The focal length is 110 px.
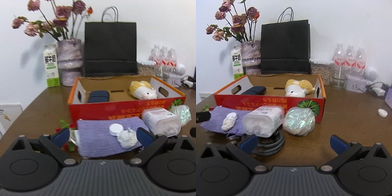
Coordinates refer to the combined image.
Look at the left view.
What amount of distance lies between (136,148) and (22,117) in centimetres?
36.6

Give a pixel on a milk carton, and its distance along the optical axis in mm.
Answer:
[51, 66], 556 mm

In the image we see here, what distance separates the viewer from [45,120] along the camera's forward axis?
12.28 inches

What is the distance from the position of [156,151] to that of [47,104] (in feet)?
1.368

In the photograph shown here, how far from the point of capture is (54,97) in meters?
0.470

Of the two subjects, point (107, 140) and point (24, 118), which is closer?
point (107, 140)

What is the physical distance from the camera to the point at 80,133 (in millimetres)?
210

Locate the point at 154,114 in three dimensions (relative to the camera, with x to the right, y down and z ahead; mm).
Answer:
(121, 35, 216)

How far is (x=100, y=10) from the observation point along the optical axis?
0.507m

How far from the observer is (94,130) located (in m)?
0.223

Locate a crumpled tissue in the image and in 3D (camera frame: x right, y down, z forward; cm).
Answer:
[126,138], at (5.2, 7.3, 19.1)

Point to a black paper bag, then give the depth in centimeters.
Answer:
(110, 48), 50.9 centimeters

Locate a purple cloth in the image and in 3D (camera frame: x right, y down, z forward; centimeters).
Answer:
(104,135), at (1.2, 7.4, 21.1)

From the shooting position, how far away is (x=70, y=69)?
54.8 cm

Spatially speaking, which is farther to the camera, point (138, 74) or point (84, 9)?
point (138, 74)

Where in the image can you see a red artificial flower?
(65,147)

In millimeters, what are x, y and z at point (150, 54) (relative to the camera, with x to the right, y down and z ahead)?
(322, -271, 610)

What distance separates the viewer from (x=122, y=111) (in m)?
0.259

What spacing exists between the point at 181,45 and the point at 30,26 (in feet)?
2.928

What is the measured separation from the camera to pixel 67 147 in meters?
0.199

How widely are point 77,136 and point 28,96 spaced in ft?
2.403

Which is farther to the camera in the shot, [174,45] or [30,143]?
[174,45]

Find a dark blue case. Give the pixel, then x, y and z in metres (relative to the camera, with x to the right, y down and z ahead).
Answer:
(99, 96), at (0.004, -0.004, 0.369)
